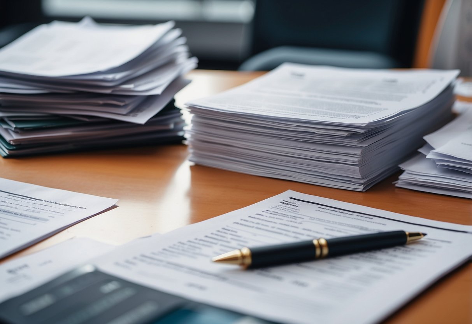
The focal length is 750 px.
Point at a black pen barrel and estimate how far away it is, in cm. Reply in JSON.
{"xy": [365, 243], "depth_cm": 55.7}
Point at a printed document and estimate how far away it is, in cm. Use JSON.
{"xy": [330, 93], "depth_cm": 83.6}
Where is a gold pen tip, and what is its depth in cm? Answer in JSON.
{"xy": [229, 257], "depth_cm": 52.6}
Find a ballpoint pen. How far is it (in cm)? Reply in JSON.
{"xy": [315, 249], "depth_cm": 54.2}
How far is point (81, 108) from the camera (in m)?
0.827
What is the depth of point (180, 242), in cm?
57.0
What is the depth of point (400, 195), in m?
0.695
